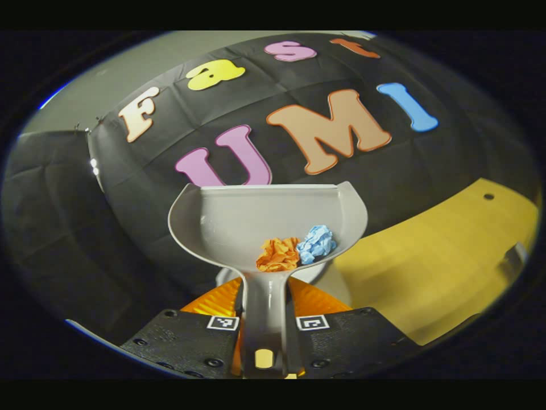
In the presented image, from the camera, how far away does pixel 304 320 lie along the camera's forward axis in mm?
66

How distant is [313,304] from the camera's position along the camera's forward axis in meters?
0.091

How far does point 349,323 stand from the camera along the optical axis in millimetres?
59

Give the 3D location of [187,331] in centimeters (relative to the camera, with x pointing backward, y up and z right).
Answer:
(-5.2, -6.2, -3.6)

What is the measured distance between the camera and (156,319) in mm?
54

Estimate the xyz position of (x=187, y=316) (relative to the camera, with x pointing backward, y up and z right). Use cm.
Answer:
(-6.3, -6.1, -4.0)

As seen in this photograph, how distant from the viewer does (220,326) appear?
6.0 cm

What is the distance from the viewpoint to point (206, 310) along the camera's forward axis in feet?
0.259

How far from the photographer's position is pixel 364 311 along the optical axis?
66 millimetres

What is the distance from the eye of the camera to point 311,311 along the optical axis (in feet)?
0.275

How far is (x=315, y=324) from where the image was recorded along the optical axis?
0.062 metres
